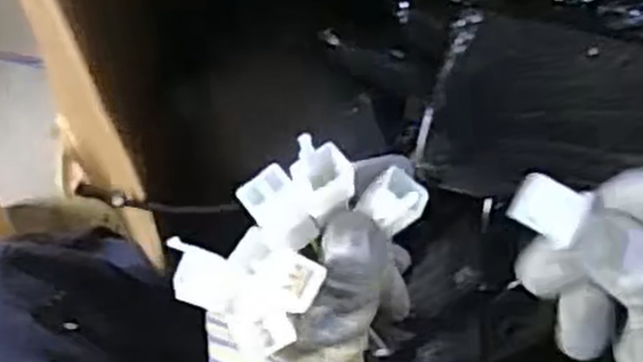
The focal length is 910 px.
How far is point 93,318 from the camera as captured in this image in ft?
1.359

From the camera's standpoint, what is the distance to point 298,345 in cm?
31.5

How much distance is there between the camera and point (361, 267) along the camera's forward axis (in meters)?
0.314

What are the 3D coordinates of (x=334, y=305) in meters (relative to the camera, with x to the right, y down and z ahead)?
(0.004, 0.044, 0.316)

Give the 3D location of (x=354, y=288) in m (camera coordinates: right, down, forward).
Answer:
(0.012, 0.038, 0.314)

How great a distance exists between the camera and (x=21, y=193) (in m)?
0.792

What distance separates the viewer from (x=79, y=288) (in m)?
0.422

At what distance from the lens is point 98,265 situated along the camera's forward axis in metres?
0.445

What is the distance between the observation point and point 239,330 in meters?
0.320

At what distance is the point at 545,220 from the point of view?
0.303 m

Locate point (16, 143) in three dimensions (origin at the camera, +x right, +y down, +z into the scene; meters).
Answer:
(-0.273, -0.033, 0.811)

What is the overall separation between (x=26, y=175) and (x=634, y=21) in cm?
52.5

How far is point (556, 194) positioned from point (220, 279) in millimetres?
120

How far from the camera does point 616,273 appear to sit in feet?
0.957
